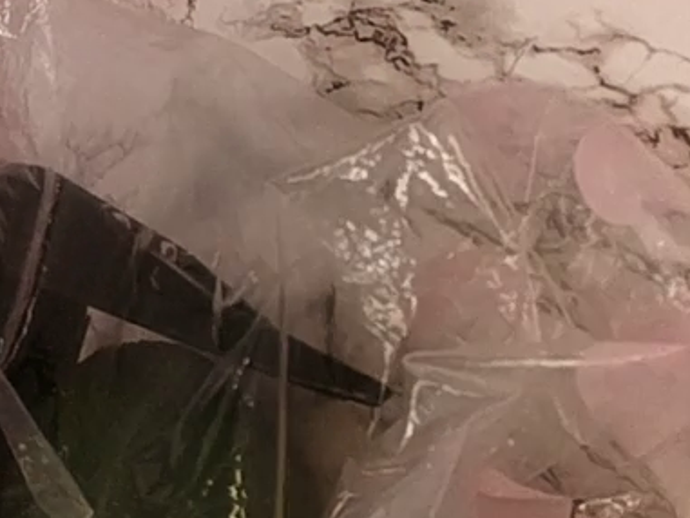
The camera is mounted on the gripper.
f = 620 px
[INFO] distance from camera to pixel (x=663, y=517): 0.092 m
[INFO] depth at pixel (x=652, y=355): 0.102 m
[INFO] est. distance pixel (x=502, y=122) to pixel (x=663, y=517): 0.088 m
